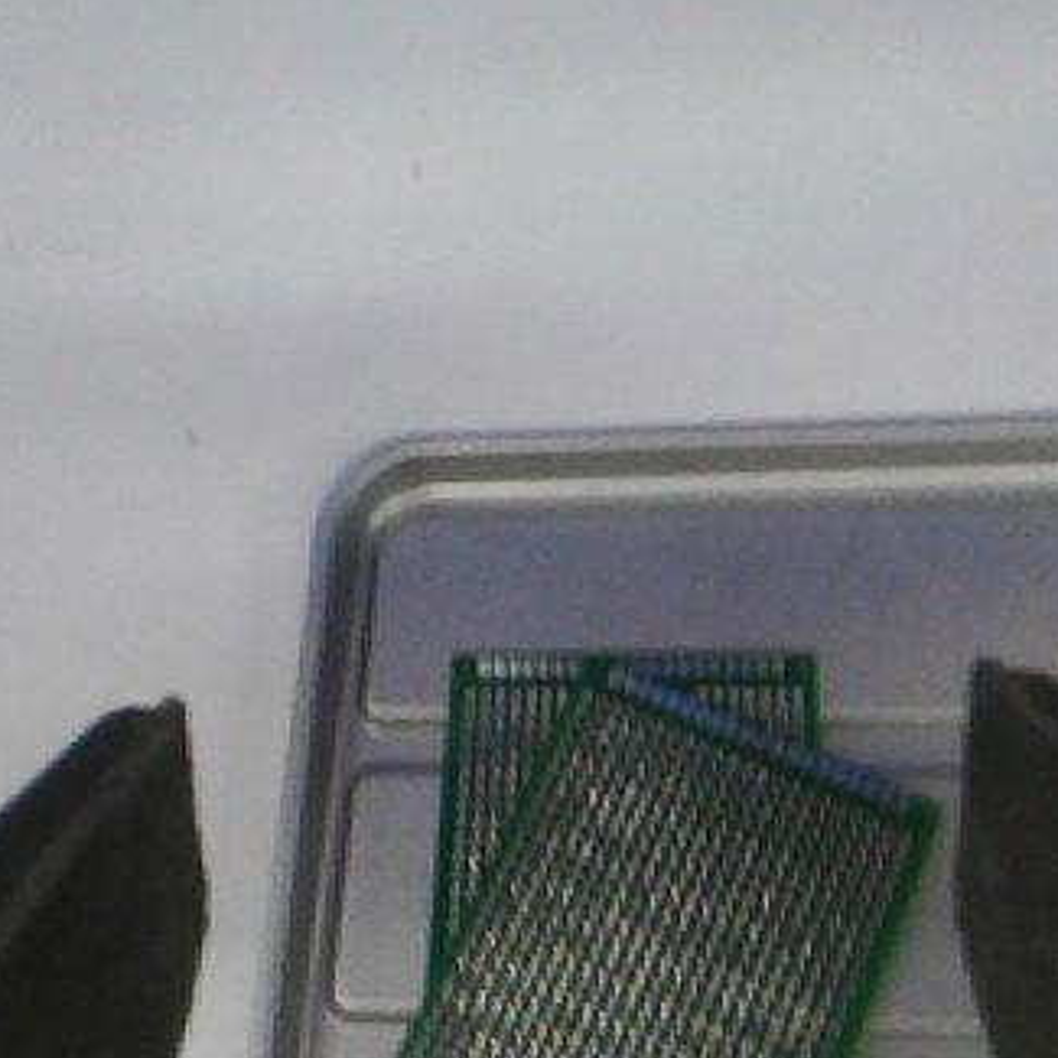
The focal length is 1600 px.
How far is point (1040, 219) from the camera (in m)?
0.293
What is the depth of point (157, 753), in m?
0.104
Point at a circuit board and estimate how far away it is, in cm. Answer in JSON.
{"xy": [649, 974], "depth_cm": 23.9}
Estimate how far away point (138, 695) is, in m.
0.277
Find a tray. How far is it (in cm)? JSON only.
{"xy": [818, 467], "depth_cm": 27.3}
